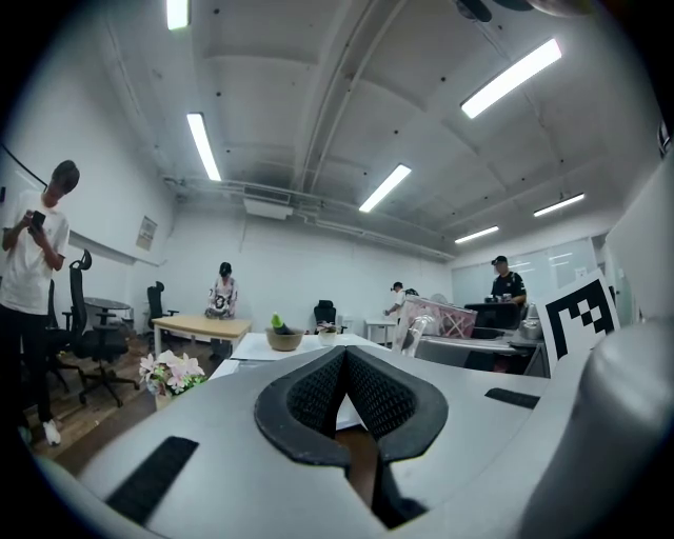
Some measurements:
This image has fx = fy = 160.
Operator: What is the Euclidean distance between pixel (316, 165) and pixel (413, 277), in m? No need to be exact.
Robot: 3.97 metres
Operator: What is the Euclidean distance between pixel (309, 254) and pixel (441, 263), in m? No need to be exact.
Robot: 4.70 metres
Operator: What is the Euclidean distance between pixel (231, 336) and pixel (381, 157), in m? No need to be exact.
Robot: 3.46 metres
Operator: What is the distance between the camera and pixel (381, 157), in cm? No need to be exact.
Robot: 250 centimetres
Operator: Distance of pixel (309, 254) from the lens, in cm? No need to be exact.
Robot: 362 centimetres
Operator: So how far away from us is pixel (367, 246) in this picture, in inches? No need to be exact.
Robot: 165 inches
